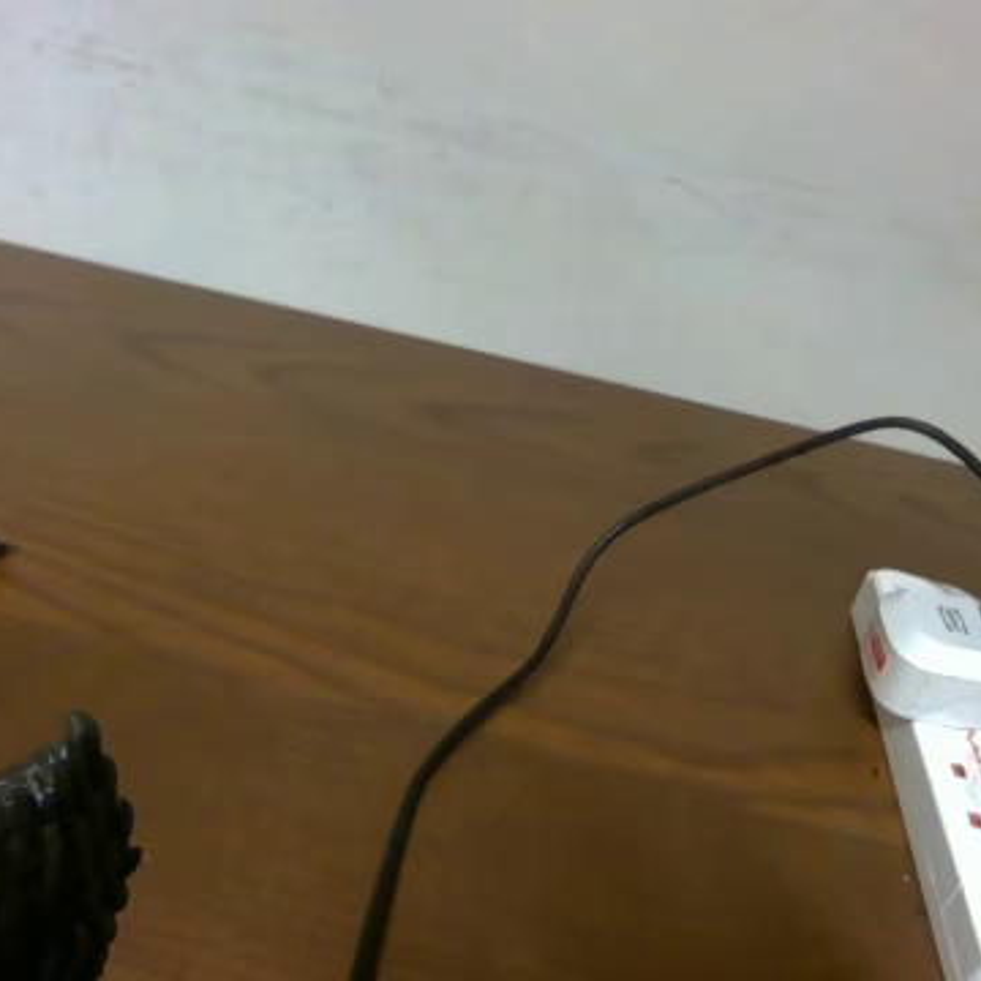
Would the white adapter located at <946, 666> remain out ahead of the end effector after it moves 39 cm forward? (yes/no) no
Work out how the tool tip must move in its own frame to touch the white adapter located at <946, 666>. right: 14.5 cm, then down: 12.1 cm, then forward: 19.2 cm
